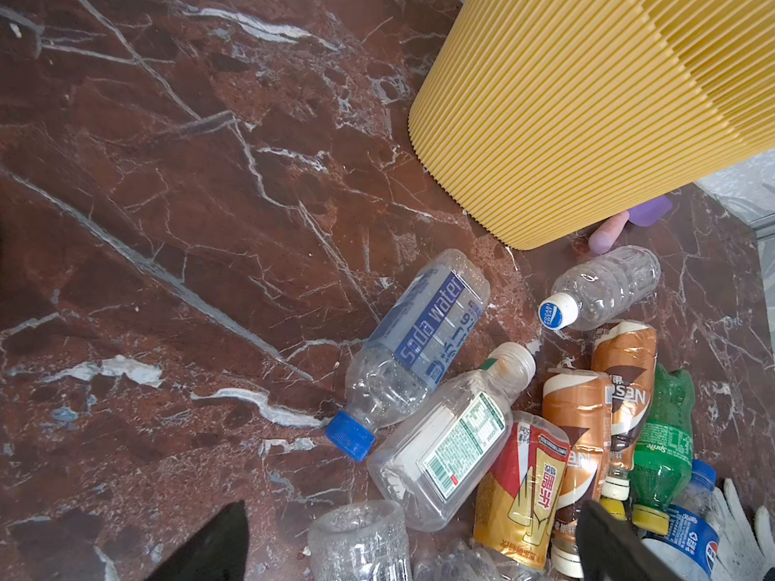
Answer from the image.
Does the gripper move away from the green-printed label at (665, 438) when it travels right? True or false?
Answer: False
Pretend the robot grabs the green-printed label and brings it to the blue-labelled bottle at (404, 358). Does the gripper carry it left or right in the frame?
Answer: Left
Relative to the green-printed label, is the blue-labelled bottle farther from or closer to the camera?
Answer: Closer
